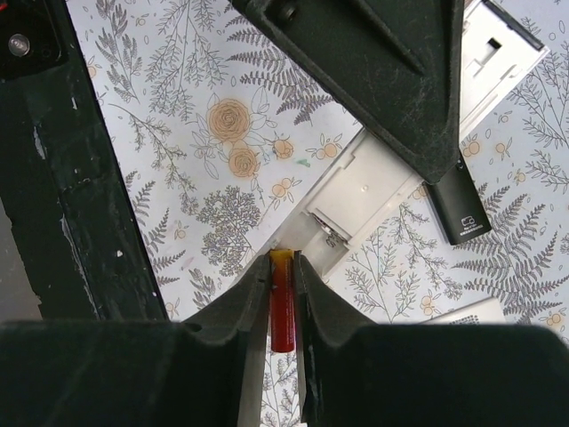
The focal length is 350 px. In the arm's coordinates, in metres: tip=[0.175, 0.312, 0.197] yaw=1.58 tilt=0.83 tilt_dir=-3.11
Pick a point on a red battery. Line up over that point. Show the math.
Red battery: at (283, 311)
Spot straight below the gripper: (281, 262)
Error right in the picture ≈ 0.002 m
Error up in the picture ≈ -0.018 m
Picture right, in the arm's axes = (cos(yaw), sin(yaw)) = (cos(1.58), sin(1.58)) = (-0.009, 1.000)
Picture up, in the arm's axes = (-sin(yaw), cos(yaw)) = (-1.000, -0.009)
Move = error right × picture right + error up × picture up = 0.002 × (-0.009, 1.000) + (-0.018) × (-1.000, -0.009) = (0.018, 0.002) m
Goal = tip + move = (0.175, 0.312) + (0.018, 0.002) = (0.193, 0.314) m
Distance to move = √(0.018² + 0.002²) = 0.018 m
Lined up to begin with (within 0.02 m)? 0.018 < 0.02, so yes
